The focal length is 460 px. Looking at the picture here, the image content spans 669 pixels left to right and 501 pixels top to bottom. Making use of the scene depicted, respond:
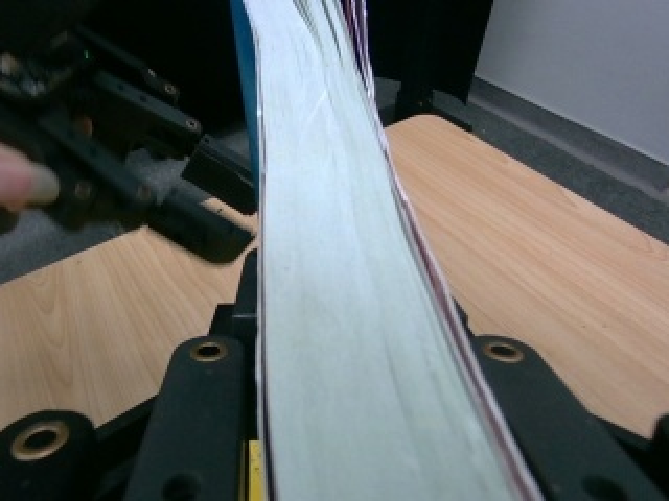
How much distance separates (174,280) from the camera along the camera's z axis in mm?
382

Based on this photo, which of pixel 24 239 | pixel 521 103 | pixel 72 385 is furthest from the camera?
pixel 521 103

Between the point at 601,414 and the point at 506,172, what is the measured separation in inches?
10.15

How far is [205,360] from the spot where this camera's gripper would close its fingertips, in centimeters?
4.8

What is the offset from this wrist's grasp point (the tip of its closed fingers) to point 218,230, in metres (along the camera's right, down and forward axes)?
(-0.045, -0.014, 0.067)

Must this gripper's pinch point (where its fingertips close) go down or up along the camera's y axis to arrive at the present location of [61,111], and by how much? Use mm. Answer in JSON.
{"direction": "up", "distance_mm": 59}

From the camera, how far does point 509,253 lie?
15.87 inches

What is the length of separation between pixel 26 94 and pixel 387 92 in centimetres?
165.9

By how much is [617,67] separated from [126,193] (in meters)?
1.543

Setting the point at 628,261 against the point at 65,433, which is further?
the point at 628,261

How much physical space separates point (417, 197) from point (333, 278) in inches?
15.41

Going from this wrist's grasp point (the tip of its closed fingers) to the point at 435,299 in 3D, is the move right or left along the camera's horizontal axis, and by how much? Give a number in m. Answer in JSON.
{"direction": "right", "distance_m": 0.019}

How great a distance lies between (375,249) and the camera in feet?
0.277

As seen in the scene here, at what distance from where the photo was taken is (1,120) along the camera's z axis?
0.141 metres

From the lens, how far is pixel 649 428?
29.8 cm

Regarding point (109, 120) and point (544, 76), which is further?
point (544, 76)

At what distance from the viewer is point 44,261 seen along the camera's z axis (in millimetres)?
1185

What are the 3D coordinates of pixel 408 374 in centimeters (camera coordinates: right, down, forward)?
(1.0, 1.8, 6.5)

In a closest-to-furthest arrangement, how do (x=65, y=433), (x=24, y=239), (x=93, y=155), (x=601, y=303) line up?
(x=65, y=433)
(x=93, y=155)
(x=601, y=303)
(x=24, y=239)

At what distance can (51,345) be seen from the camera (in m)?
0.335

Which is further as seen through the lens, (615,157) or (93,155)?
(615,157)

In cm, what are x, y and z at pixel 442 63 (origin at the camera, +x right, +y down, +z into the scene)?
(33.6, -59.2, 147.0)

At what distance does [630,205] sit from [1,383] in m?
1.499

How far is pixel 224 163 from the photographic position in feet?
0.667

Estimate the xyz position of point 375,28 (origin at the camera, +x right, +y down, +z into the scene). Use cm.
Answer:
(13.2, -73.9, 152.1)

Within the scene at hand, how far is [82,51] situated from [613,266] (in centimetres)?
40.7

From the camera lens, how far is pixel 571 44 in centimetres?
140.7
